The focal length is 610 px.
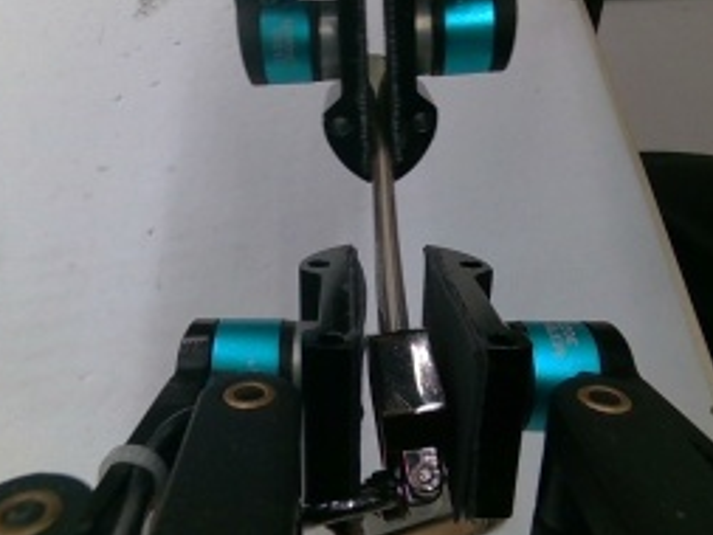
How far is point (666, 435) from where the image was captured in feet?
0.20

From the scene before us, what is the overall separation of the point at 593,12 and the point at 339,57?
0.25 meters

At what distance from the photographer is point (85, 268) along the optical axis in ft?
0.81

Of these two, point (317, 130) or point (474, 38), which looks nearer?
point (474, 38)

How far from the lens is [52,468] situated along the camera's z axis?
211 millimetres

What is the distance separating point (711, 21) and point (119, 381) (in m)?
1.07

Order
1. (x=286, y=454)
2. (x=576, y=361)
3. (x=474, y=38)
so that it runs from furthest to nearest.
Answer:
(x=474, y=38) → (x=576, y=361) → (x=286, y=454)

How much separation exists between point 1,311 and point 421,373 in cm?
21.6

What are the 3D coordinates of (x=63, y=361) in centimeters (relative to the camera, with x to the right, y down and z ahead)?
(-11.3, 3.6, 23.0)

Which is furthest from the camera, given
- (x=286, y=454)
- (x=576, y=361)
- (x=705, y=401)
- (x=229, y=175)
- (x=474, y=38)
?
(x=229, y=175)

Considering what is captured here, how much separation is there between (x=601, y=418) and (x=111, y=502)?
5.0 cm

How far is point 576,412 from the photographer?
0.218ft

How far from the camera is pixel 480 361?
3.02 inches

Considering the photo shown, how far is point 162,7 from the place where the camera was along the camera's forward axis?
0.32 metres

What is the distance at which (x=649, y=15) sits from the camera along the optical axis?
98.9cm

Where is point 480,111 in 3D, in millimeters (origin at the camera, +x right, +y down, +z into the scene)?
(53, -68, 268)

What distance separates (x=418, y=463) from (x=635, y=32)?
1.06 meters

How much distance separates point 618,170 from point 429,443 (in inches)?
7.76

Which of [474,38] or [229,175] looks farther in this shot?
[229,175]

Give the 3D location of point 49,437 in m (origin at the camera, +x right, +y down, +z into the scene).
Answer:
(-0.112, 0.062, 0.216)

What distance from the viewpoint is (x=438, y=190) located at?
0.25 m

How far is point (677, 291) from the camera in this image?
0.22 meters

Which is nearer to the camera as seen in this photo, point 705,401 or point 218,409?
point 218,409
